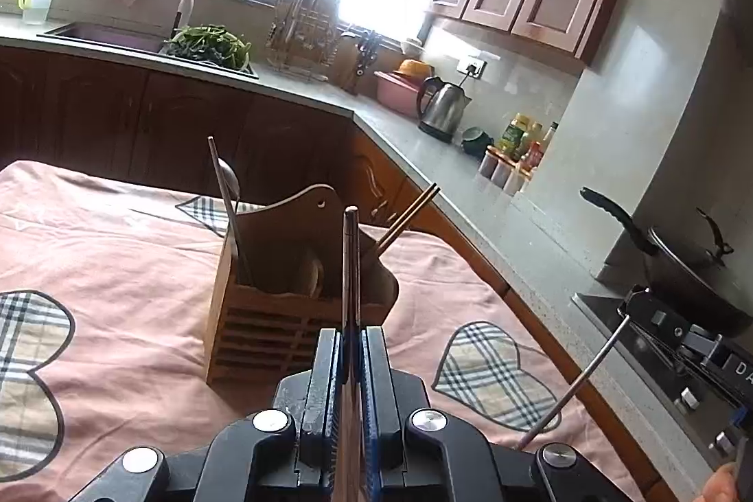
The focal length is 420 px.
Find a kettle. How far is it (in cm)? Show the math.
Position in the image: (443, 110)
Edge pixels: (417, 96), (461, 118)
Size in the image = √((461 - 417)² + (118 - 96)²) = 49 px
Physical size ≈ 19.6 cm
Depth = focal length × physical size / size in the image = 420 × 19.6 / 49 = 168.0 cm
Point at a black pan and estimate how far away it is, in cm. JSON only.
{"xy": [688, 275], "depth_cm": 56.2}
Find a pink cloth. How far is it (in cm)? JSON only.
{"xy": [112, 250], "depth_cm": 44.8}
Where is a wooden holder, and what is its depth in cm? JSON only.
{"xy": [261, 337], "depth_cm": 34.2}
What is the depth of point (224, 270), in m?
0.324
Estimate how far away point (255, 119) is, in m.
1.357
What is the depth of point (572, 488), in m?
0.052
